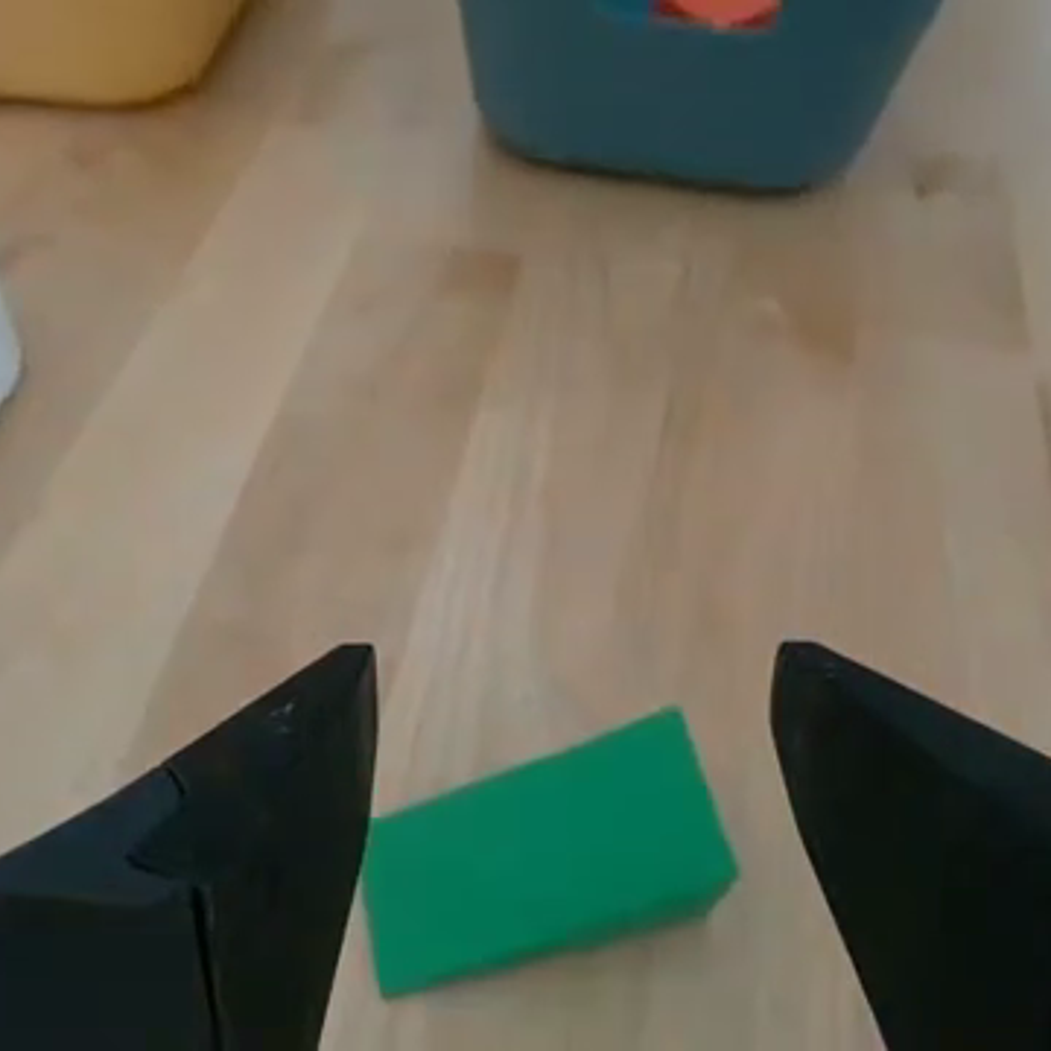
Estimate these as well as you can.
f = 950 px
Prompt: Find the true width of the green block. Use mm. Return JSON.
Response: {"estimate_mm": 30}

Prompt: How long is the green block (mm)? Return JSON.
Response: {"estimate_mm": 62}

